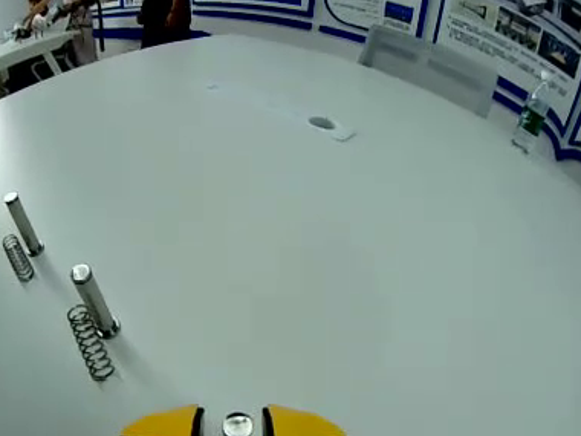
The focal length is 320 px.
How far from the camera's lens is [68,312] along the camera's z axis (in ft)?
0.533

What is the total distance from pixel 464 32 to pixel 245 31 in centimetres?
162.5

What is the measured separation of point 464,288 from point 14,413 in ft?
1.146

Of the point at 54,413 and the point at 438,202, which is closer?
the point at 54,413

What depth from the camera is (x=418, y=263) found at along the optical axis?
0.266 metres

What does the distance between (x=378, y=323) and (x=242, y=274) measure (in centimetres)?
10.3

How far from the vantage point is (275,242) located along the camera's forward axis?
0.255 meters

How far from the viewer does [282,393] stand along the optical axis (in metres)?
0.162

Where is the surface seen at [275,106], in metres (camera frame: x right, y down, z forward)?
(-0.018, -0.176, 0.488)

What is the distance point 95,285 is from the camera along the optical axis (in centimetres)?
14.3

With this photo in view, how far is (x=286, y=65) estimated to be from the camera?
0.737 meters

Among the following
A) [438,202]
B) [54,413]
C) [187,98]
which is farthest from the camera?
[187,98]

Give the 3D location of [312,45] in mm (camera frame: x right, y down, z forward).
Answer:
(203, -1235, 2076)

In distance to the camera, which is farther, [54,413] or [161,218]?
[161,218]

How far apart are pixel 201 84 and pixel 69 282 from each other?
45.4 cm

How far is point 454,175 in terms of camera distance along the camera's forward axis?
1.385 ft

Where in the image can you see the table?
(182, 107)

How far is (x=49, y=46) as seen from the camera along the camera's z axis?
4.625 ft
